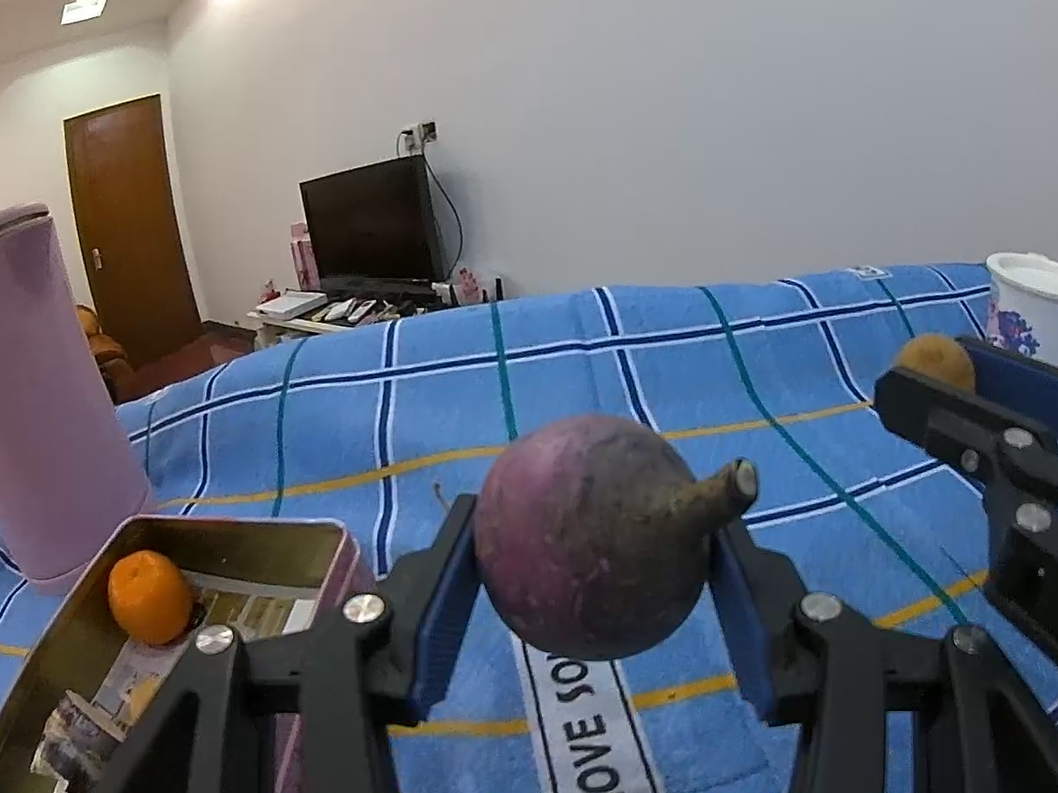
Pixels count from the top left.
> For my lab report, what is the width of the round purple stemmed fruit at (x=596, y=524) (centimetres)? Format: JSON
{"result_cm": 4.6}
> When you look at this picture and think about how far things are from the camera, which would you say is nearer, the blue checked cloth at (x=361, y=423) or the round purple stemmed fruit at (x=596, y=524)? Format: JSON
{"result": "round purple stemmed fruit"}
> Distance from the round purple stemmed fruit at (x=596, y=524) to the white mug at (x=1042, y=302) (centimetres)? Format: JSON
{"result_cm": 34.2}
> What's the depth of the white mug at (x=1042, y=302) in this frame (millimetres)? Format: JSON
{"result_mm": 249}
